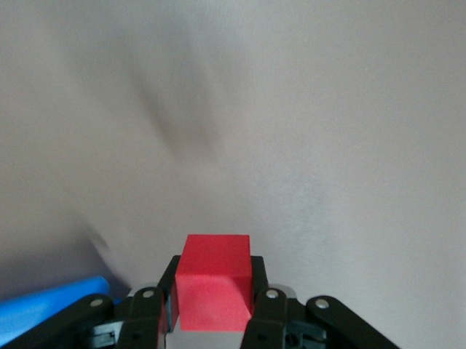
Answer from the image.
I need the width of the red cube located at column 214, row 272. Give it in metres. Format: JSON
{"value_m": 0.034}
In this picture, how far from the camera is the red cube located at column 214, row 272 (metres)? Format: JSON
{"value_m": 0.129}
